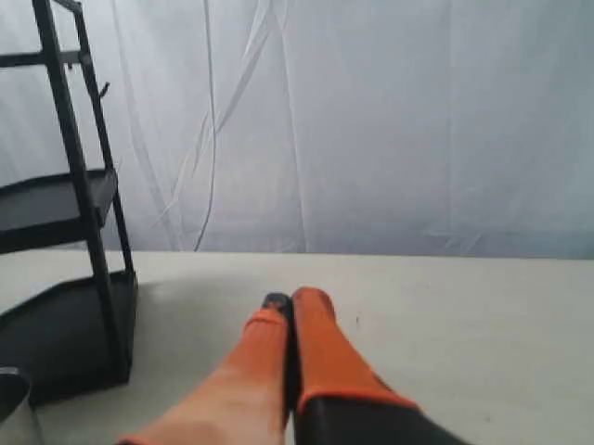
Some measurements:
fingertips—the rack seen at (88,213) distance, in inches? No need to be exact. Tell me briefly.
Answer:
roughly 14 inches
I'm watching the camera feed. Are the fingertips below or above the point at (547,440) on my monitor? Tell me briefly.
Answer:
The fingertips appear above the point at (547,440) in the shot.
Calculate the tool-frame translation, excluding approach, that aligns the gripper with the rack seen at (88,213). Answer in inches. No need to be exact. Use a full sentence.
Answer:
The gripper should go 7 inches to the left and 3 inches down.
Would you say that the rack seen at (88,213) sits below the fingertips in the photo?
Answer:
No.
